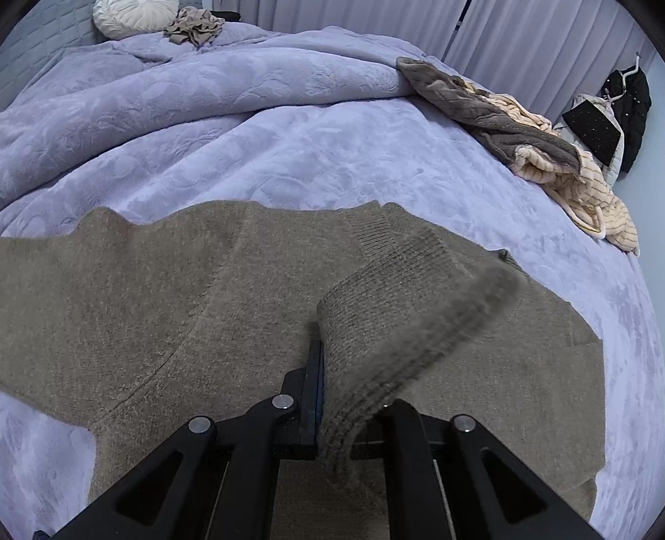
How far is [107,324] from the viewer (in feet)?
0.36

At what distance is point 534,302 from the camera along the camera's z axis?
0.20m

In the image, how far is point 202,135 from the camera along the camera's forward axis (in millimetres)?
242

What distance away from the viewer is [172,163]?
21.7 centimetres

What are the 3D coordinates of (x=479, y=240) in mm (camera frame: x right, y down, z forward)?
(140, -29, 229)

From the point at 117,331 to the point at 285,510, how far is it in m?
0.13

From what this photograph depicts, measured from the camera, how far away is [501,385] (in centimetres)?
15.4

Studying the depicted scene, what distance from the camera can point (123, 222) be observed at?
147mm

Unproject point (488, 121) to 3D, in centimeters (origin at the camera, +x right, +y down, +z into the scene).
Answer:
(26.9, -25.7, 35.4)

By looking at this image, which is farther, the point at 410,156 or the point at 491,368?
the point at 410,156

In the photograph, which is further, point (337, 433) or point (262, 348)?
point (262, 348)

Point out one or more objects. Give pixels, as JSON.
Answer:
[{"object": "crumpled tan garment", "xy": [195, 26]}, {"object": "round white cushion", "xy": [134, 8]}]

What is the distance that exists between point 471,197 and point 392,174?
99 mm

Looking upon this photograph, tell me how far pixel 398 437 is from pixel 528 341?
190mm

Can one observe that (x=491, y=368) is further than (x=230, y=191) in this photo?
No

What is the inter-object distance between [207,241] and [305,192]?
9.1cm

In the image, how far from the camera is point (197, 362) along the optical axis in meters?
0.12

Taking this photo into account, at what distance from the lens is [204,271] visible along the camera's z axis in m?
0.15
